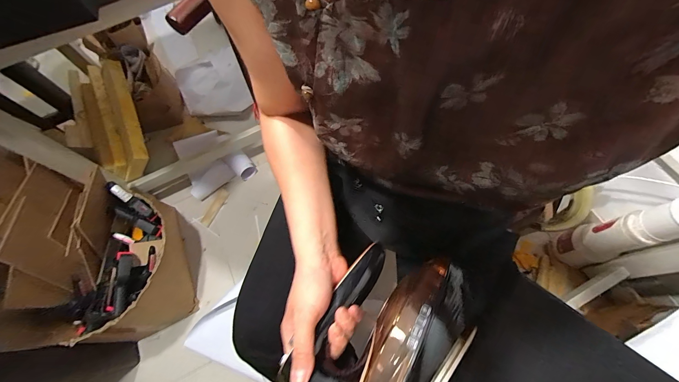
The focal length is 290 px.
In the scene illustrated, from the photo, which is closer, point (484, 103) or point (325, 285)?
point (484, 103)

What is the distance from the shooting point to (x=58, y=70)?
1080 mm

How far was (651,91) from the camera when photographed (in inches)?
5.46

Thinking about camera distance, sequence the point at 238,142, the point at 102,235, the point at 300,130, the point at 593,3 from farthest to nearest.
1. the point at 238,142
2. the point at 102,235
3. the point at 300,130
4. the point at 593,3

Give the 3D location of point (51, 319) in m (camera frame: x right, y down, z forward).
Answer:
(-0.736, 0.327, 0.751)

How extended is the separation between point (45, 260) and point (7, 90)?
4.111 ft

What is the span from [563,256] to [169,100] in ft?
5.216

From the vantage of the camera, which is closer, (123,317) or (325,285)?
(325,285)

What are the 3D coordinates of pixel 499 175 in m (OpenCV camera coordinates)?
(0.126, -0.012, 0.232)

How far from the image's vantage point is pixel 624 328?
0.706 m

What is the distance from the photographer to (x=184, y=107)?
133.2 cm

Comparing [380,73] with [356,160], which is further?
[356,160]

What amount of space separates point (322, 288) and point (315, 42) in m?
0.228

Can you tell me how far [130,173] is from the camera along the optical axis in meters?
1.000

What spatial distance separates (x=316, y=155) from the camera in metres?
0.383

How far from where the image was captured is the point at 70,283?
0.774 m

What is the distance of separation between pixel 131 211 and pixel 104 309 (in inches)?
10.91

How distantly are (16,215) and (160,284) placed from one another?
362mm

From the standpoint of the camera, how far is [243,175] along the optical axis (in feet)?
3.667

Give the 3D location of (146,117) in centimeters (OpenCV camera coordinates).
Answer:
(-73.4, -27.8, 112.0)

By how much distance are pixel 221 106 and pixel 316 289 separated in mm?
1292

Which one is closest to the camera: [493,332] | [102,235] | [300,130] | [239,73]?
[493,332]

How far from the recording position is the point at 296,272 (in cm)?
32.8
